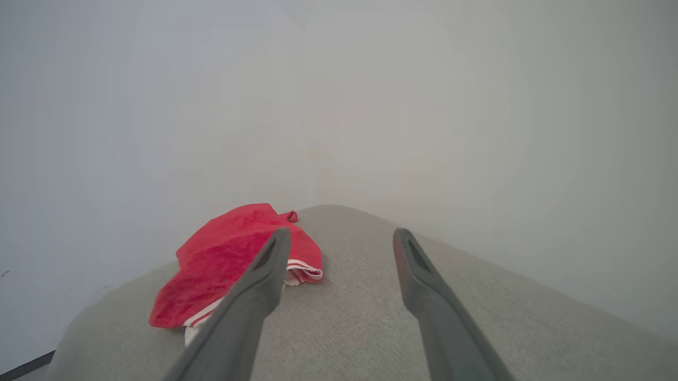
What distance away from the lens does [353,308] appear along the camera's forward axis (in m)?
0.294

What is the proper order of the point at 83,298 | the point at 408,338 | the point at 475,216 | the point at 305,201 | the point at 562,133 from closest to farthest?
the point at 408,338 < the point at 562,133 < the point at 475,216 < the point at 83,298 < the point at 305,201

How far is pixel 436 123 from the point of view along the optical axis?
480 mm

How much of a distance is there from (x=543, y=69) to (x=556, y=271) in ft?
0.992

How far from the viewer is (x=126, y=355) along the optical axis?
0.924ft

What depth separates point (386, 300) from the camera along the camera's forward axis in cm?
30.0

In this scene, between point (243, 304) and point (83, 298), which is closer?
point (243, 304)

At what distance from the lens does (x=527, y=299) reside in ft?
0.948

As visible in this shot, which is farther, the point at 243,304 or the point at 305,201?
the point at 305,201

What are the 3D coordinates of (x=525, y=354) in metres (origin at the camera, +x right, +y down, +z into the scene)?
(0.169, 0.148, 0.229)

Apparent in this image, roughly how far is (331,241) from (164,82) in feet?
2.158

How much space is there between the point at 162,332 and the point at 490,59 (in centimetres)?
56.9

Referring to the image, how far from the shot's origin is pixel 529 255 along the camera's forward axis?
16.72 inches

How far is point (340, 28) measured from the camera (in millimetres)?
587

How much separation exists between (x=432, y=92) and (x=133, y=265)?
3.053 ft

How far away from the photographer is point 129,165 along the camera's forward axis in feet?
2.326

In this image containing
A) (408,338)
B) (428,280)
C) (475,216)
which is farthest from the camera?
(475,216)

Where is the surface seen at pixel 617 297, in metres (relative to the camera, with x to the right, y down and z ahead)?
(0.392, 0.151, 0.348)

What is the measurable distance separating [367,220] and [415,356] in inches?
10.40

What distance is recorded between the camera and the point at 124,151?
694 mm

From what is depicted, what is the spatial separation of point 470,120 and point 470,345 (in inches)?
17.63

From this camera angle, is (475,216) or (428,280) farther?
(475,216)

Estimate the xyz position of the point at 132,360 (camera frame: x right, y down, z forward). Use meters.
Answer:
(-0.222, 0.185, 0.275)
